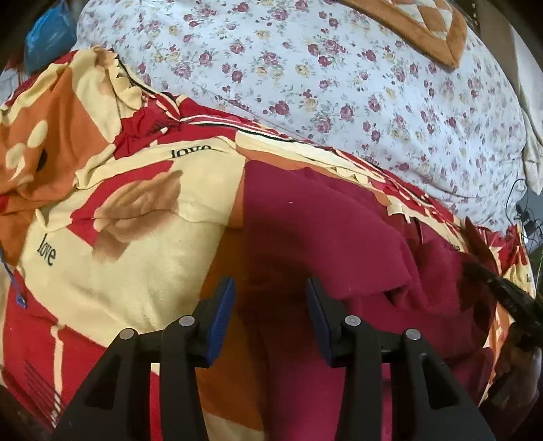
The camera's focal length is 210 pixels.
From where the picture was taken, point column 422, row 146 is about 32 cm away.
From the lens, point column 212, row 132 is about 29 cm away.
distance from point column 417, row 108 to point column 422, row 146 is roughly 8 cm
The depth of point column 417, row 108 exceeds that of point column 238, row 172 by 6 cm.
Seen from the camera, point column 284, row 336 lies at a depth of 12 cm.
